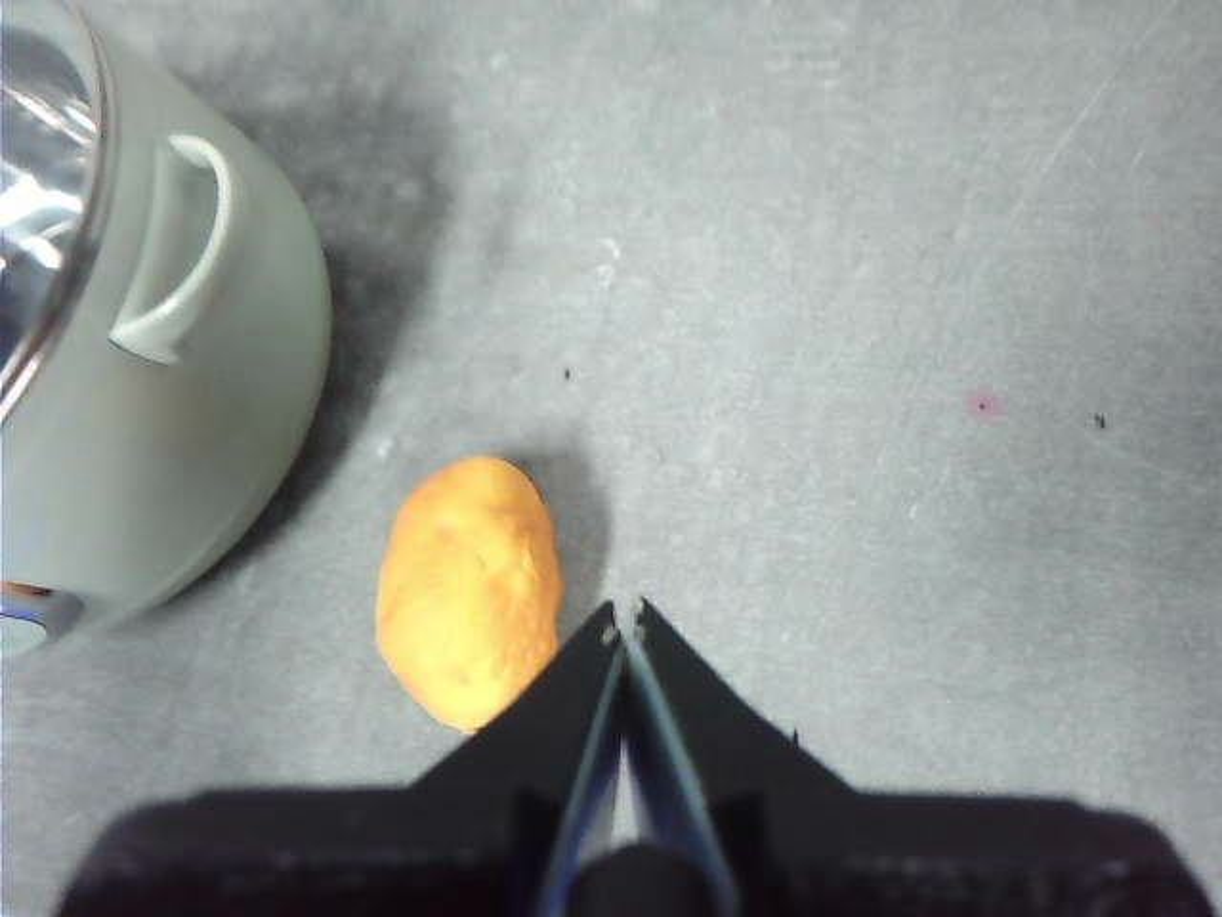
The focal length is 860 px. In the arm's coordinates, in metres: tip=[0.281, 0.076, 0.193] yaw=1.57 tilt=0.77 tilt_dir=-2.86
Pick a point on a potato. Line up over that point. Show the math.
Potato: pixel (472, 591)
Where the gripper would land: (758, 710)
Offset right in the picture ≈ -0.085 m
Offset up in the picture ≈ 0.035 m
Picture right, in the arm's axes = (cos(yaw), sin(yaw)) = (cos(1.57), sin(1.57)) = (0.001, 1.000)
Picture up, in the arm's axes = (-sin(yaw), cos(yaw)) = (-1.000, 0.001)
Move = offset right × picture right + offset up × picture up = -0.085 × (0.001, 1.000) + 0.035 × (-1.000, 0.001) = (-0.035, -0.085) m
Goal = tip + move = (0.281, 0.076) + (-0.035, -0.085) = (0.246, -0.009) m
Distance to move = √((-0.035)² + (-0.085)²) = 0.092 m
Lined up to begin with (within 0.02 m)? 0.092 ≥ 0.02, so no
